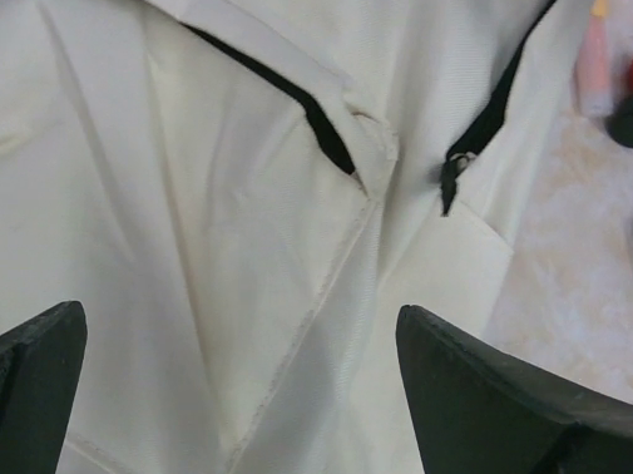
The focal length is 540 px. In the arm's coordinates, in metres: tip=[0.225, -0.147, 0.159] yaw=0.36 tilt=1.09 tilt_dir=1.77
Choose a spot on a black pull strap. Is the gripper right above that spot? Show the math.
Black pull strap: pixel (488, 123)
Going straight down, the gripper lands at: (180, 334)
Offset right in the image ≈ 0.119 m
Offset up in the image ≈ 0.088 m
Image right, in the arm's axes = (cos(yaw), sin(yaw)) = (cos(0.36), sin(0.36)) = (0.936, 0.352)
Image up, in the arm's axes = (-sin(yaw), cos(yaw)) = (-0.352, 0.936)
Move = offset right × image right + offset up × image up = 0.119 × (0.936, 0.352) + 0.088 × (-0.352, 0.936) = (0.080, 0.124) m
Target = tip + move = (0.225, -0.147) + (0.080, 0.124) = (0.305, -0.023) m
Length of the move = √(0.080² + 0.124²) = 0.148 m
Lined up (within 0.02 m)? 0.148 ≥ 0.02, so no
